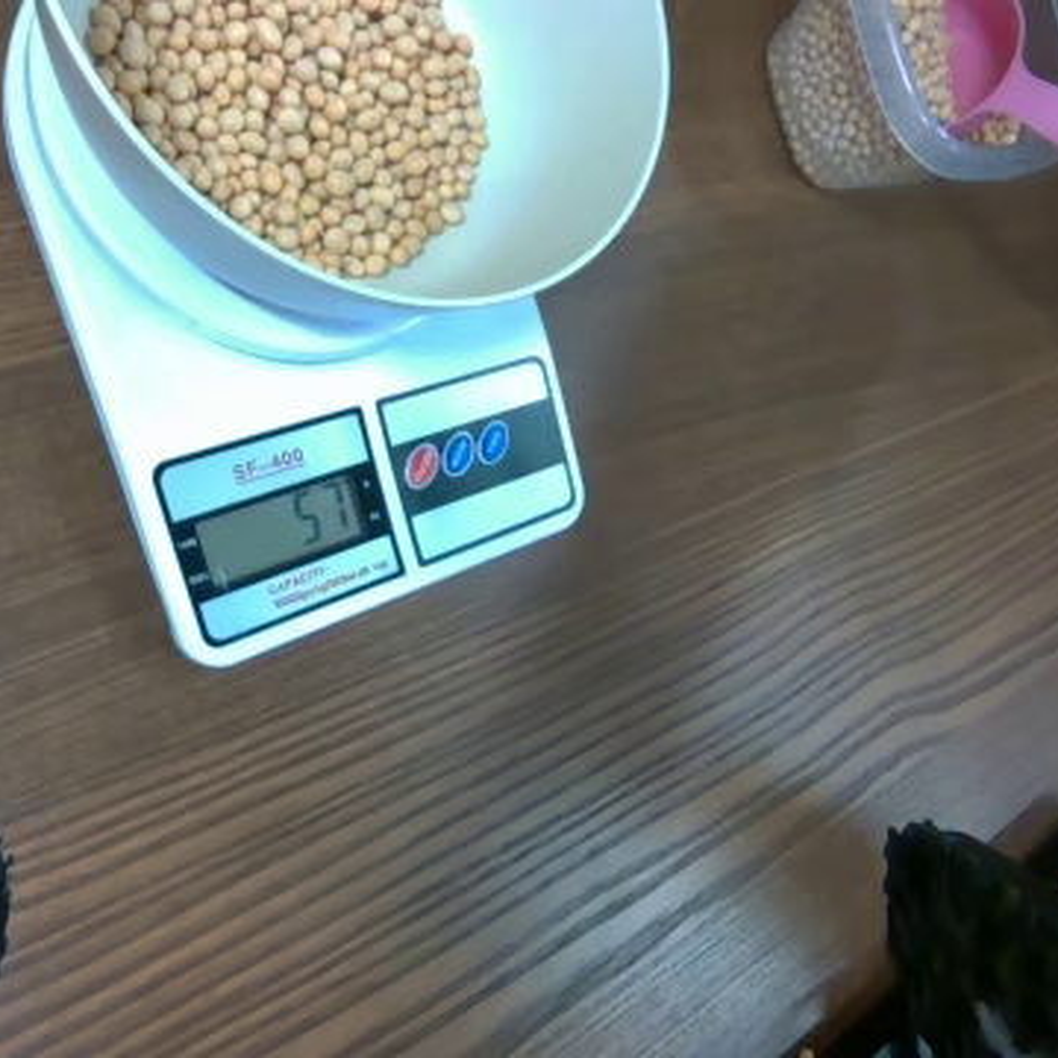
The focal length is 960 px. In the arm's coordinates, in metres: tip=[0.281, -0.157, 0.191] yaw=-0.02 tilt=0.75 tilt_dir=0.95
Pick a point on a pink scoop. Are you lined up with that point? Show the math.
Pink scoop: at (991, 83)
Where the gripper would land, going straight down: (135, 730)
Offset right in the image ≈ 0.316 m
Offset up in the image ≈ 0.262 m
Image right, in the arm's axes = (cos(yaw), sin(yaw)) = (cos(-0.02), sin(-0.02)) = (1.000, -0.020)
Image up, in the arm's axes = (-sin(yaw), cos(yaw)) = (0.020, 1.000)
Move = offset right · image right + offset up · image up = 0.316 · (1.000, -0.020) + 0.262 · (0.020, 1.000) = (0.321, 0.256) m
Goal = tip + move = (0.281, -0.157) + (0.321, 0.256) = (0.602, 0.099) m
Length of the move = √(0.321² + 0.256²) = 0.411 m
Lined up (within 0.02 m)? 0.411 ≥ 0.02, so no
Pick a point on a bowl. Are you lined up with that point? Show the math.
Bowl: at (568, 54)
Where the gripper would land, going straight down: (135, 730)
Offset right in the image ≈ 0.102 m
Offset up in the image ≈ 0.203 m
Image right, in the arm's axes = (cos(yaw), sin(yaw)) = (cos(-0.02), sin(-0.02)) = (1.000, -0.020)
Image up, in the arm's axes = (-sin(yaw), cos(yaw)) = (0.020, 1.000)
Move = offset right · image right + offset up · image up = 0.102 · (1.000, -0.020) + 0.203 · (0.020, 1.000) = (0.106, 0.201) m
Goal = tip + move = (0.281, -0.157) + (0.106, 0.201) = (0.387, 0.044) m
Length of the move = √(0.106² + 0.201²) = 0.227 m
Lined up (within 0.02 m)? 0.227 ≥ 0.02, so no
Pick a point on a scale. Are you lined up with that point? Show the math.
Scale: at (345, 456)
Where the gripper would land, going straight down: (135, 730)
Offset right in the image ≈ 0.054 m
Offset up in the image ≈ 0.083 m
Image right, in the arm's axes = (cos(yaw), sin(yaw)) = (cos(-0.02), sin(-0.02)) = (1.000, -0.020)
Image up, in the arm's axes = (-sin(yaw), cos(yaw)) = (0.020, 1.000)
Move = offset right · image right + offset up · image up = 0.054 · (1.000, -0.020) + 0.083 · (0.020, 1.000) = (0.056, 0.082) m
Goal = tip + move = (0.281, -0.157) + (0.056, 0.082) = (0.337, -0.075) m
Length of the move = √(0.056² + 0.082²) = 0.099 m
Lined up (within 0.02 m)? 0.099 ≥ 0.02, so no
